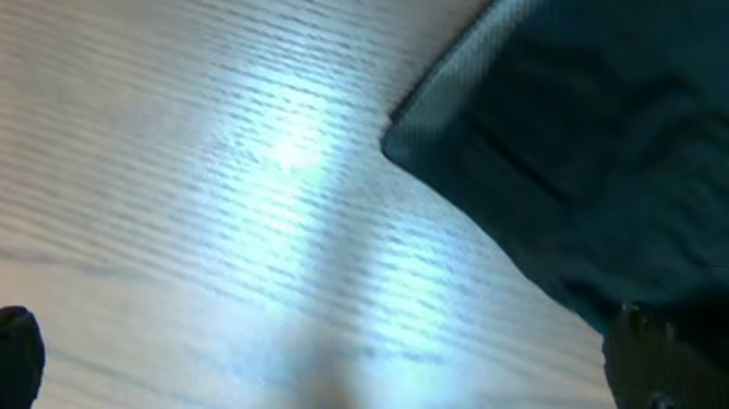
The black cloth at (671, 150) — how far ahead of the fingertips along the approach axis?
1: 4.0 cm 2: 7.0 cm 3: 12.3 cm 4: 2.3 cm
3: 12.3 cm
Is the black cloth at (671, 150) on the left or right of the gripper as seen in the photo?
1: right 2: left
1: right
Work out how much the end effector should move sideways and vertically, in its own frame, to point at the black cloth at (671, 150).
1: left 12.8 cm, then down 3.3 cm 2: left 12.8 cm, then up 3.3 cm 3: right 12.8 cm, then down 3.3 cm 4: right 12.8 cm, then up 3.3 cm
3: right 12.8 cm, then down 3.3 cm
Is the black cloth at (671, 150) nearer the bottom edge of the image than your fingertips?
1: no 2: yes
1: no
